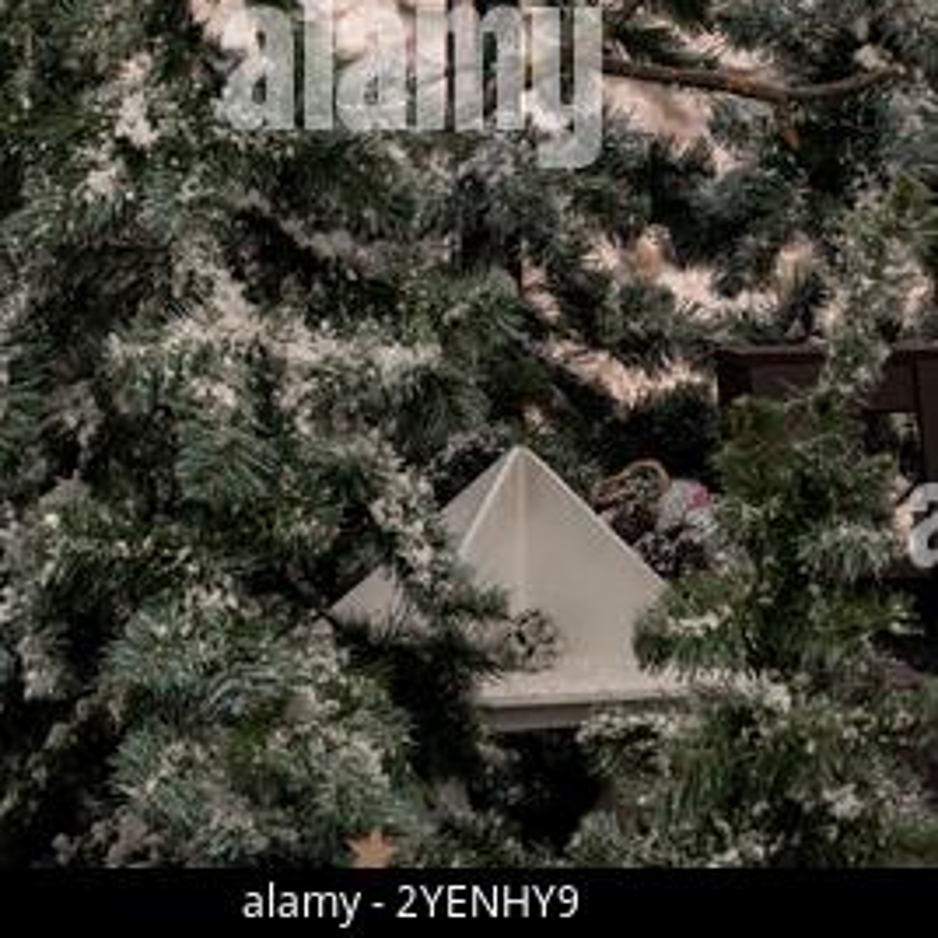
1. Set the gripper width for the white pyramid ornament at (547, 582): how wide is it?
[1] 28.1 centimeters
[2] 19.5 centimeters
1
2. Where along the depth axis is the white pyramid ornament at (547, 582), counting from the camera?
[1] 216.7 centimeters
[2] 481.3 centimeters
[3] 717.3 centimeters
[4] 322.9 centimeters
2
